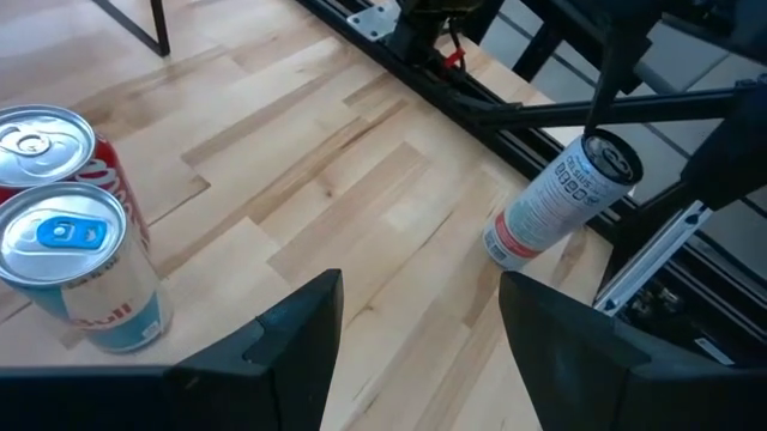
**Question:** Suppose I mirror this picture across its horizontal axis. Would the silver can at (76, 263) then appear on the right or left?
**Answer:** Left.

**Question:** Does a band rising from the image's bottom edge touch the red can at (54, 151) before it touches the silver can at (76, 263)?
**Answer:** No.

**Question:** If you spun the picture half a turn, which of the red can at (54, 151) or the silver can at (76, 263) would sit higher in the frame?
**Answer:** The silver can.

**Question:** When listing objects in order starting from the image's left edge, does the red can at (54, 151) come after or before the gripper?
**Answer:** Before.

